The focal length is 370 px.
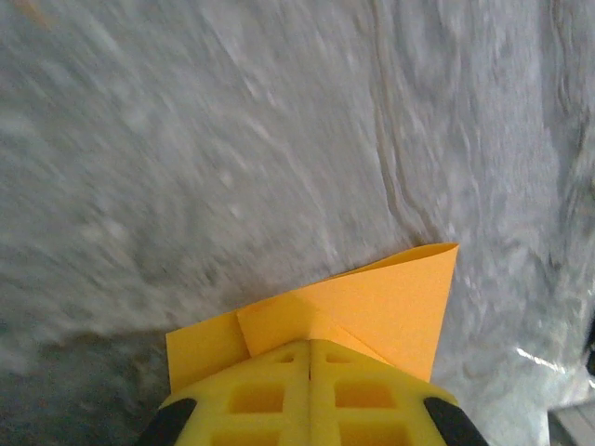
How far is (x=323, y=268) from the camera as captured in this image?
0.300 ft

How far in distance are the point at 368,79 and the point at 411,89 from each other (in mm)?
18

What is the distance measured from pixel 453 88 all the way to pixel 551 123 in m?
0.096

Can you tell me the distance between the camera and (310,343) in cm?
8.6

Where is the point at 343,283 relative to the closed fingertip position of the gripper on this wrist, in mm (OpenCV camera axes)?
(10, -19, 3)

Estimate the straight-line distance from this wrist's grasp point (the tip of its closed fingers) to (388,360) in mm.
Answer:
39

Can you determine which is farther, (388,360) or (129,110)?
(388,360)

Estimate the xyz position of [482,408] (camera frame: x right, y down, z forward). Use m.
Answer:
(0.106, 0.108, 0.211)

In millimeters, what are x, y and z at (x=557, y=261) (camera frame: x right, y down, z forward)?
(171, 25, 241)

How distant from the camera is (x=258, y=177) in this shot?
7.2 cm

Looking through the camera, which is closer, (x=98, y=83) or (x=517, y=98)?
(x=98, y=83)

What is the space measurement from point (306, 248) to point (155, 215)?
0.036m

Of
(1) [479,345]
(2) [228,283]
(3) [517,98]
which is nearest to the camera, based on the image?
(2) [228,283]

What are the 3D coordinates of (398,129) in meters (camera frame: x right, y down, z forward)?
(0.026, -0.025, 0.097)

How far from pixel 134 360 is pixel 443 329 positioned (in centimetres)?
12.2

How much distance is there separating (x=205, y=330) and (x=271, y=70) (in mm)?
52

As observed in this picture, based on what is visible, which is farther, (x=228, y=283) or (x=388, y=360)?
(x=388, y=360)

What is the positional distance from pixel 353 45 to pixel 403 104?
0.077ft

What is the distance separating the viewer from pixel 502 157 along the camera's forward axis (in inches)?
5.71

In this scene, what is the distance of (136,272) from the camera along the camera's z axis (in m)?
0.061

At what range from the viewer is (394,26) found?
0.286ft

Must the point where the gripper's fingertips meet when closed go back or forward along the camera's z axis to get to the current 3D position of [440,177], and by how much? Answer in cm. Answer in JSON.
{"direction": "forward", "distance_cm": 2.5}

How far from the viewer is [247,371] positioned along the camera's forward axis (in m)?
0.073

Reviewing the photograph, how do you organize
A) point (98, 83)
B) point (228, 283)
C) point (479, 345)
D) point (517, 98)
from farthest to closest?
point (479, 345) → point (517, 98) → point (228, 283) → point (98, 83)

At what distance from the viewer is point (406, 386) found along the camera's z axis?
0.066 metres

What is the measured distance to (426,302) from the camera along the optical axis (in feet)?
0.415

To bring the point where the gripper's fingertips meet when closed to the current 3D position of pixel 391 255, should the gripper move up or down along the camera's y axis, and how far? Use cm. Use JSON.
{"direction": "up", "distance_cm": 2.6}
